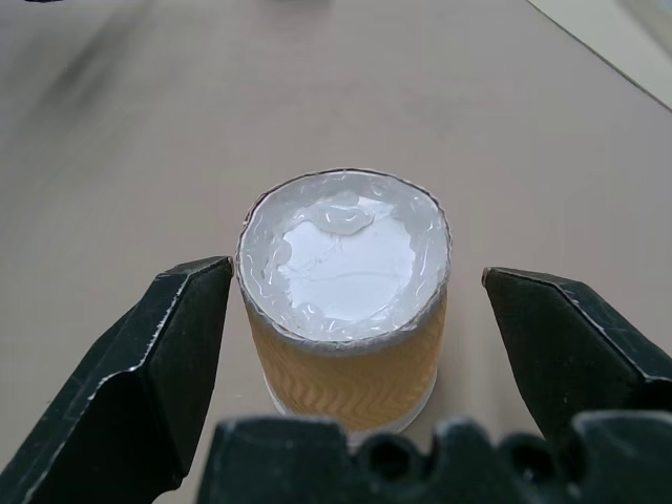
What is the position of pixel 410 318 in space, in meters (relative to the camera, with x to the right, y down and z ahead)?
(0.019, 0.016, 0.098)

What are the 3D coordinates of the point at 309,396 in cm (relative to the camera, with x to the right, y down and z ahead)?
(-0.6, 3.9, 11.1)

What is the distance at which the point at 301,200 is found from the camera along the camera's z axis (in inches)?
4.69

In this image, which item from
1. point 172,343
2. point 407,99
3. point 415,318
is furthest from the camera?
point 407,99

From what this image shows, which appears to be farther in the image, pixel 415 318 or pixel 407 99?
pixel 407 99

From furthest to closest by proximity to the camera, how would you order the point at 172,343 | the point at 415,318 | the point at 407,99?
the point at 407,99 → the point at 415,318 → the point at 172,343

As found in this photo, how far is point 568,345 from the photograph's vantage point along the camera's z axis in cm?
7.0

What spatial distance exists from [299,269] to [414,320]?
0.104 feet

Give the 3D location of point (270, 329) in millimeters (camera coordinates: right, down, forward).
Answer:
(-14, 19, 99)

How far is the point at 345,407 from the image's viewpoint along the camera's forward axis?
11.3 cm

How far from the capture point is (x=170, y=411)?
0.206 ft

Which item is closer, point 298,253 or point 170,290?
point 170,290

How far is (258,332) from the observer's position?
107 millimetres

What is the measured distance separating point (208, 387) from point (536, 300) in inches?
2.64

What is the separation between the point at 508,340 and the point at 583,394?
1.10 inches

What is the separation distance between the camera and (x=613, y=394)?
2.41 inches

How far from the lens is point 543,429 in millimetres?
77

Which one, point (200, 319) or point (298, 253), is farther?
point (298, 253)

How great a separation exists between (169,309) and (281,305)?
0.122ft

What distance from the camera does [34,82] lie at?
0.918ft

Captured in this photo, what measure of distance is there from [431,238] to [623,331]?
0.052 metres

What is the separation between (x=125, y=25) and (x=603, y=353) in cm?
37.9

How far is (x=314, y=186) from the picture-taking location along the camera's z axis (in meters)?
0.121
